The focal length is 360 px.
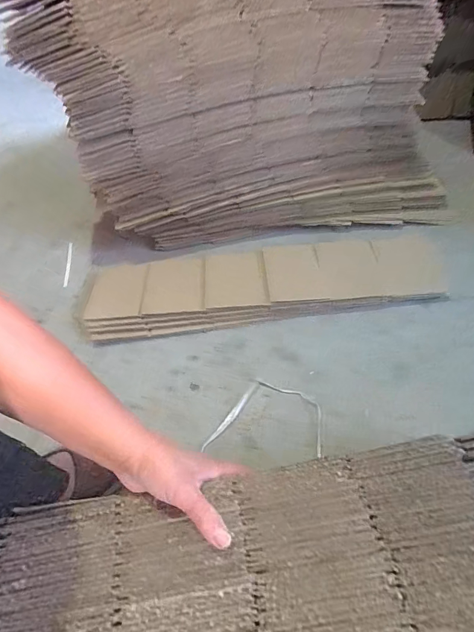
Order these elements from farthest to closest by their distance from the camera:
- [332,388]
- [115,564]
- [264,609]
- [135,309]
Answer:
[135,309]
[332,388]
[115,564]
[264,609]

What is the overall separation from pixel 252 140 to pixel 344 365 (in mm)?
456

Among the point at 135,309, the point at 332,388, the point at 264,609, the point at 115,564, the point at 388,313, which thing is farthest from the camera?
the point at 135,309

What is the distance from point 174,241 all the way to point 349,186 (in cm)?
39.0

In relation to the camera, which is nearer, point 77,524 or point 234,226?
point 77,524

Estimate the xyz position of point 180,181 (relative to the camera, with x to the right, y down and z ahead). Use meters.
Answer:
(-0.108, -0.255, 0.675)

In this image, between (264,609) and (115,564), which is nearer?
(264,609)

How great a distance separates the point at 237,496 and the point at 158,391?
282mm

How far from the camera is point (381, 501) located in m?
0.325

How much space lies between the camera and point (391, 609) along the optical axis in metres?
0.276

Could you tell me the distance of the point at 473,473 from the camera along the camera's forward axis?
13.14 inches

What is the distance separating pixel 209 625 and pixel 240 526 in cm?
7.2

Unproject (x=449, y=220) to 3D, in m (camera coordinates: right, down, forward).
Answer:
(0.478, -0.215, 0.801)

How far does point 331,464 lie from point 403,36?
4.319 ft

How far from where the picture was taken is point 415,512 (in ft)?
1.040

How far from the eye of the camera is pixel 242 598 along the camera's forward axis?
0.289m

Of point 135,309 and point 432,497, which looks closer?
point 432,497

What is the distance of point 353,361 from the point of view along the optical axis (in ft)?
1.908

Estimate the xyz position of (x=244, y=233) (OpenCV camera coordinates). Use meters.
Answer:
(0.016, -0.177, 0.768)

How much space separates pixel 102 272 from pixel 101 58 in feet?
1.216

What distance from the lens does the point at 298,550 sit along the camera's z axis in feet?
1.007

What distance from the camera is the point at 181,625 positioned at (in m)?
0.280

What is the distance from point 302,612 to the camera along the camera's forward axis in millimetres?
280
